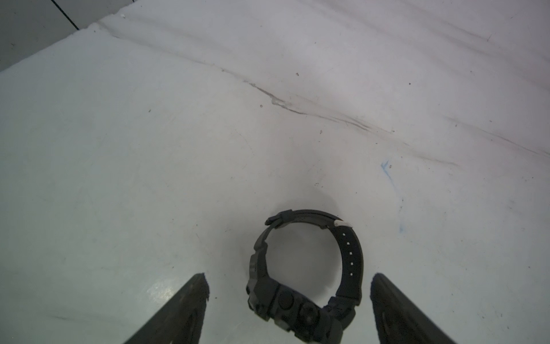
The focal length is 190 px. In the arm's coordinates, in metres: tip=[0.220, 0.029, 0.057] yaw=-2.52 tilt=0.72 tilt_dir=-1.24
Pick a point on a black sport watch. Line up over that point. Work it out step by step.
Black sport watch: pixel (306, 274)
Where the gripper would land: (269, 262)
Gap right in the picture ≈ 0.027 m
Gap up in the picture ≈ -0.009 m
Picture right, in the arm's axes = (cos(yaw), sin(yaw)) = (cos(-2.52), sin(-2.52)) = (-0.813, -0.582)
Picture up, in the arm's axes = (-sin(yaw), cos(yaw)) = (0.582, -0.813)
Move = gap right × picture right + gap up × picture up = 0.027 × (-0.813, -0.582) + (-0.009) × (0.582, -0.813) = (-0.027, -0.008) m
Target = tip + move = (0.220, 0.029) + (-0.027, -0.008) = (0.193, 0.021) m
Length of the move = √((-0.027)² + (-0.008)²) = 0.028 m
Lined up before the move (within 0.02 m)? 0.028 ≥ 0.02, so no
